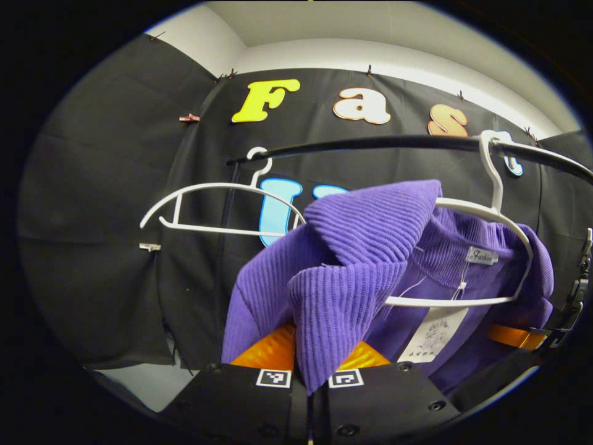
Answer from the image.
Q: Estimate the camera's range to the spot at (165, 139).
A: ~28.6 inches
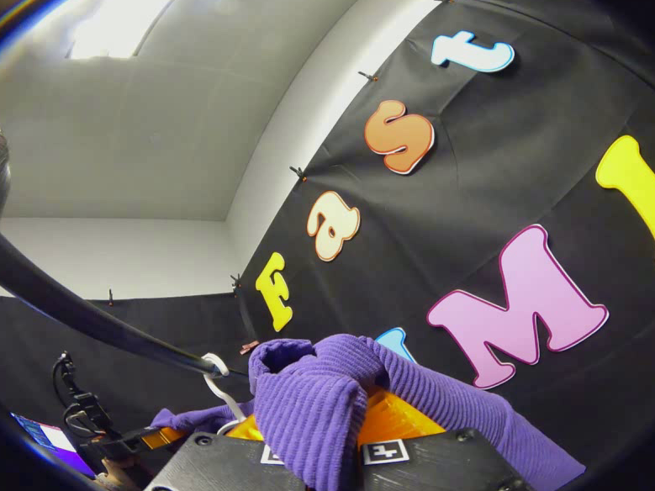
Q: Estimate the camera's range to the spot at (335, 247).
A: ~33.2 inches
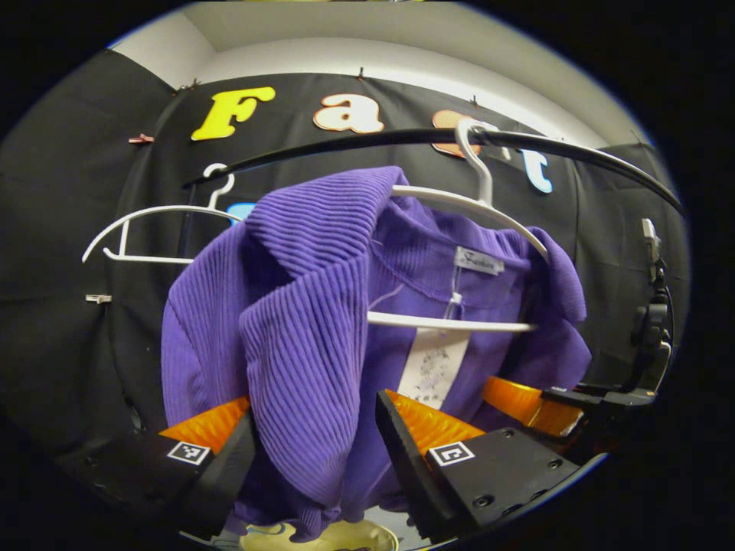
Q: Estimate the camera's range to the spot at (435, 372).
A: ~7.1 inches
